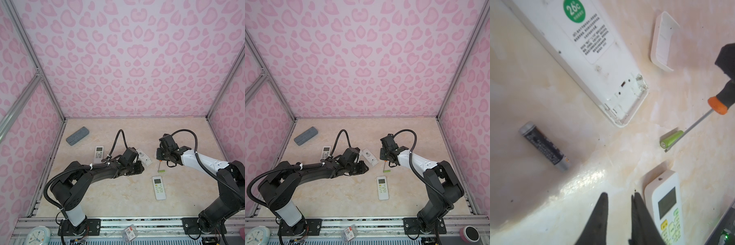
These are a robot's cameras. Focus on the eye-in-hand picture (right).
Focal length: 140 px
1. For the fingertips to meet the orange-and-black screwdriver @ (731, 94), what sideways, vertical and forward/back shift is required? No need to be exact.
10 cm to the right; 5 cm up; 6 cm forward.
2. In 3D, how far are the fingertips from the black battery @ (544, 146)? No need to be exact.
Around 6 cm.
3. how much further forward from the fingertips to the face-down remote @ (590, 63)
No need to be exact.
Around 5 cm.
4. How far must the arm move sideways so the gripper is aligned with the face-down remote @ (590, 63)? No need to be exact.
2 cm to the left.
